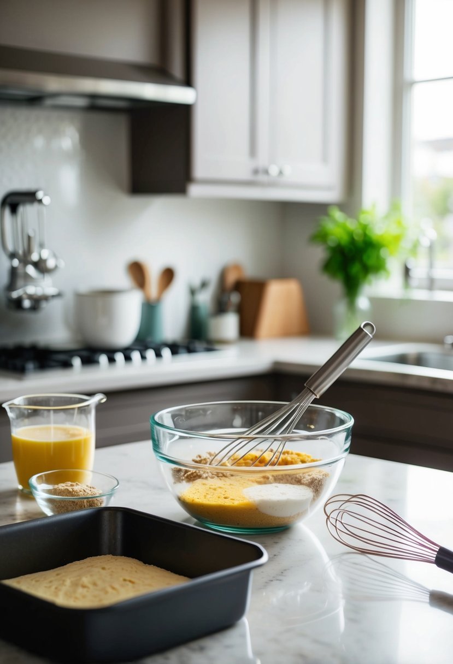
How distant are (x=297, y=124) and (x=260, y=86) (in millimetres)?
222

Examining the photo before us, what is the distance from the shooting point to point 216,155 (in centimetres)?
285

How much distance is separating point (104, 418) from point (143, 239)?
99cm

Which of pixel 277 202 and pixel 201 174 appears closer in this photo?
pixel 201 174

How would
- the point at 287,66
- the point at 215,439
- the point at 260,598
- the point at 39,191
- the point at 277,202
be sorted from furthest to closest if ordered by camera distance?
the point at 277,202, the point at 287,66, the point at 39,191, the point at 215,439, the point at 260,598

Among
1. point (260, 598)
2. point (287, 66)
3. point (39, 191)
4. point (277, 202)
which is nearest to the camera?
point (260, 598)

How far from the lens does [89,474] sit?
3.84 ft

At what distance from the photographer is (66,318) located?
2.97m

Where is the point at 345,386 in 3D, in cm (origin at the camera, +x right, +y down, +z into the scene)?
(38, 17, 266)

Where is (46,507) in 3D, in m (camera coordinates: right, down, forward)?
(-0.23, 0.22, 1.07)

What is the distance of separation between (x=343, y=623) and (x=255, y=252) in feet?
9.50

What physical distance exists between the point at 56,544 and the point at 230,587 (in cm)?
23

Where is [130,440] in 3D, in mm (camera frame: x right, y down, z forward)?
(-282, 318, 2463)

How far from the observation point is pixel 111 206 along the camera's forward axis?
3084 millimetres

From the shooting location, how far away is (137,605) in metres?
0.70

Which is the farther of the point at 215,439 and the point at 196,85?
the point at 196,85

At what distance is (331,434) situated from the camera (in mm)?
1097

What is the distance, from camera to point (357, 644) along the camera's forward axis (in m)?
0.75

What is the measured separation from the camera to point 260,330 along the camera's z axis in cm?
335

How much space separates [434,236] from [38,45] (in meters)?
1.57

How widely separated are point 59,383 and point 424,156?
1834 millimetres

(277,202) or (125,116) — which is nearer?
(125,116)

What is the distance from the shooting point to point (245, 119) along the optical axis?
2.93 m
